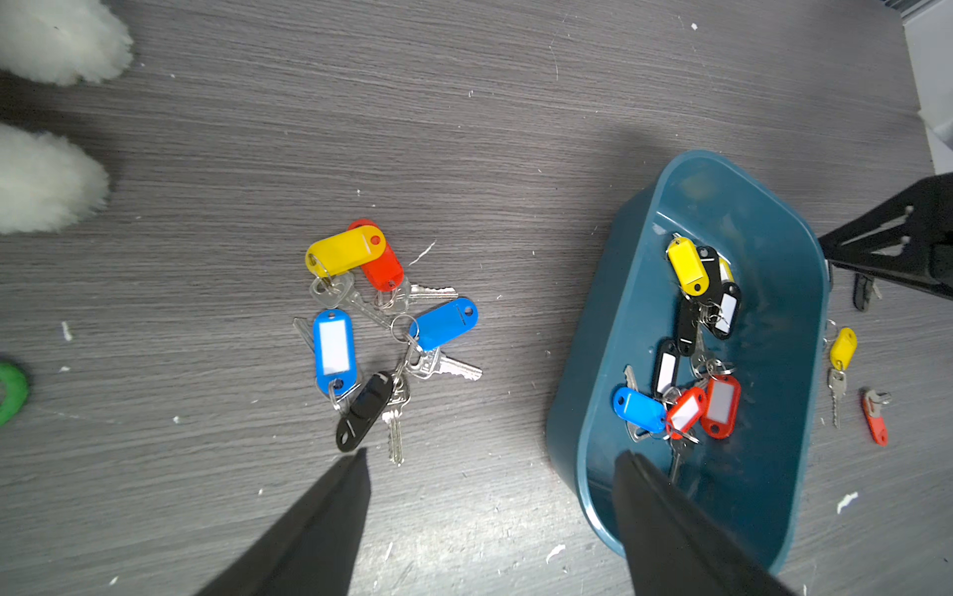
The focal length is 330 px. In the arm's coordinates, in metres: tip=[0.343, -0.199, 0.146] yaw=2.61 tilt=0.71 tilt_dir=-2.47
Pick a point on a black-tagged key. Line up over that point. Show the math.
Black-tagged key: pixel (369, 404)
Spot straight below the gripper: (424, 408)
Error right in the image ≈ -0.034 m
Error up in the image ≈ 0.005 m
Image right, in the arm's axes = (cos(yaw), sin(yaw)) = (cos(2.61), sin(2.61)) = (-0.862, 0.507)
Image up, in the arm's axes = (-sin(yaw), cos(yaw)) = (-0.507, -0.862)
Move = error right * image right + error up * image up = -0.034 * (-0.862, 0.507) + 0.005 * (-0.507, -0.862) = (0.027, -0.022) m
New position = tip + move = (0.343, -0.199) + (0.027, -0.022) = (0.370, -0.221) m
Length of the move = sqrt(0.027^2 + (-0.022)^2) = 0.035 m
Lined up before moving (within 0.02 m)? 0.035 >= 0.02, so no
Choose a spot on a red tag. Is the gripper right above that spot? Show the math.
Red tag: pixel (722, 392)
Spot straight below the gripper: (424, 408)
Error right in the image ≈ 0.233 m
Error up in the image ≈ 0.005 m
Image right, in the arm's axes = (cos(yaw), sin(yaw)) = (cos(2.61), sin(2.61)) = (-0.862, 0.507)
Image up, in the arm's axes = (-sin(yaw), cos(yaw)) = (-0.507, -0.862)
Move = error right * image right + error up * image up = 0.233 * (-0.862, 0.507) + 0.005 * (-0.507, -0.862) = (-0.203, 0.114) m
New position = tip + move = (0.343, -0.199) + (-0.203, 0.114) = (0.140, -0.085) m
Length of the move = sqrt((-0.203)^2 + 0.114^2) = 0.233 m
Lined up (within 0.02 m)? 0.233 >= 0.02, so no
